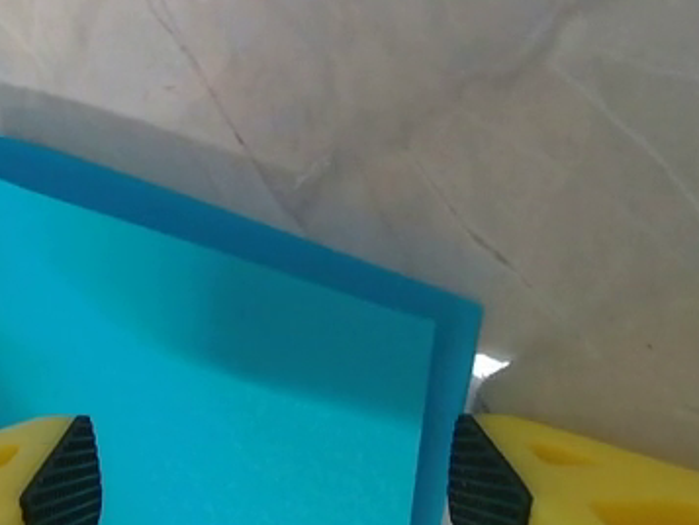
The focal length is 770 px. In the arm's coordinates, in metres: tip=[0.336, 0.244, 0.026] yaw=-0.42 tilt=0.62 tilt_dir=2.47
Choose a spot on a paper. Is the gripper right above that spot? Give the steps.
Paper: pixel (212, 361)
Going straight down, the gripper lands at: (321, 408)
Error right in the image ≈ -0.018 m
Error up in the image ≈ 0.002 m
Image right, in the arm's axes = (cos(yaw), sin(yaw)) = (cos(-0.42), sin(-0.42)) = (0.913, -0.408)
Image up, in the arm's axes = (-sin(yaw), cos(yaw)) = (0.408, 0.913)
Move = error right * image right + error up * image up = -0.018 * (0.913, -0.408) + 0.002 * (0.408, 0.913) = (-0.016, 0.009) m
Goal = tip + move = (0.336, 0.244) + (-0.016, 0.009) = (0.320, 0.253) m
Distance to move = sqrt((-0.016)^2 + 0.009^2) = 0.018 m
Lined up (within 0.02 m)? 0.018 < 0.02, so yes
